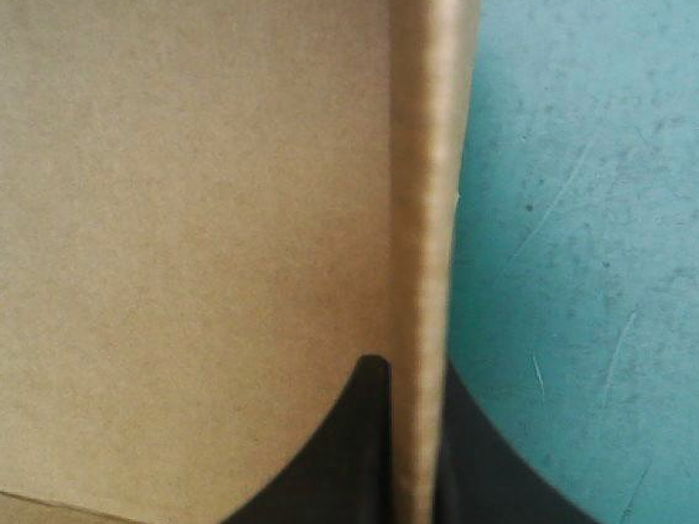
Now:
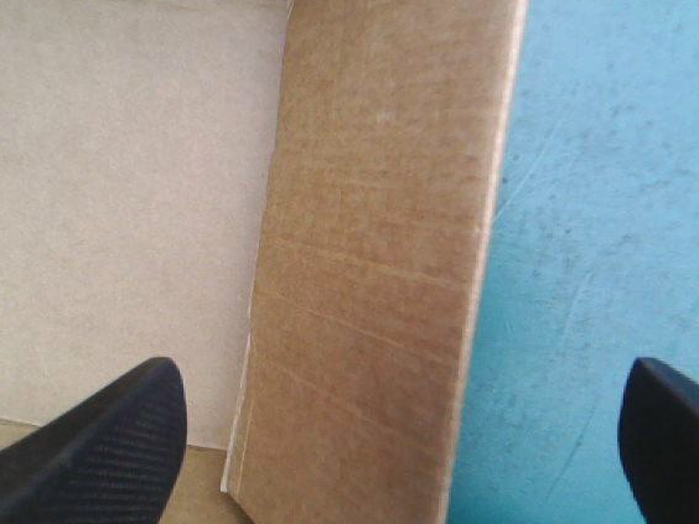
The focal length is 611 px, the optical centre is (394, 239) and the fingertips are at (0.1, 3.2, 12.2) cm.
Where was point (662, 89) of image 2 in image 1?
out of view
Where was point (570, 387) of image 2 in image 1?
[616, 445]
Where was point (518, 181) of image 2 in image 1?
[545, 208]
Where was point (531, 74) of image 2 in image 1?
[556, 87]
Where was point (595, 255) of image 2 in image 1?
[641, 292]
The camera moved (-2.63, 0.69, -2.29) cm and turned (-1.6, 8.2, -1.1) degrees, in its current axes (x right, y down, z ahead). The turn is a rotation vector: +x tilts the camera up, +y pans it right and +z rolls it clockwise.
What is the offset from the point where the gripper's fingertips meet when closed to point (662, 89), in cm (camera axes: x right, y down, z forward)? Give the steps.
Same point in image 1: out of view, so can't triangulate
Depth ~ 23.2 cm
Right of the camera = (x - centre x) * depth / focal length = (662 - 394) * 23.2 / 611 = 10.2 cm
Down from the camera = (y - centre y) * depth / focal length = (89 - 239) * 23.2 / 611 = -5.7 cm
Offset = (right, down, depth) - fingertips = (10.2, -5.7, 23.2) - (0.1, 3.2, 12.2) = (10.1, -8.9, 11.0) cm
Between the fingers? no
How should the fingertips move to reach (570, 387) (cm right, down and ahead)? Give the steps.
Same point in image 1: (616, 445)
Lens distortion: small
Corrected for the turn = (616, 445) rotated by (1.6, -8.2, 1.1) degrees = (516, 422)
Shift in x = 516 - 570 = -54 px
Pixels from centre = 516 - 394 = 122 px
Depth = (focal length * move right - pixels from centre * move ahead) / shift = (611 * (-2.63) - 122 * (-2.29)) / (-54) = (-1606.93 - (-279.38)) / (-54) = -1327.55 / (-54) = 24.6 cm
Right of the camera = (x - centre x) * depth / focal length = (570 - 394) * 24.6 / 611 = 7.1 cm
Down from the camera = (y - centre y) * depth / focal length = (387 - 239) * 24.6 / 611 = 6.0 cm
Offset = (right, down, depth) - fingertips = (7.1, 6.0, 24.6) - (0.1, 3.2, 12.2) = (7.0, 2.8, 12.4) cm
Between the fingers? no
